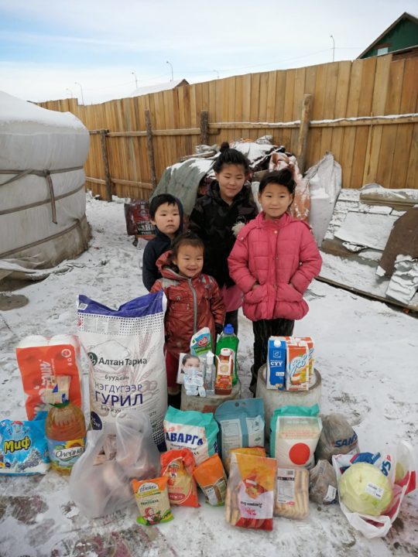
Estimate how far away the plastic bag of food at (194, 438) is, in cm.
164.9
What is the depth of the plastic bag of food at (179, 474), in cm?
158.5
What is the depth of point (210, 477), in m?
1.585
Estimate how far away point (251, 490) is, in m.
1.521
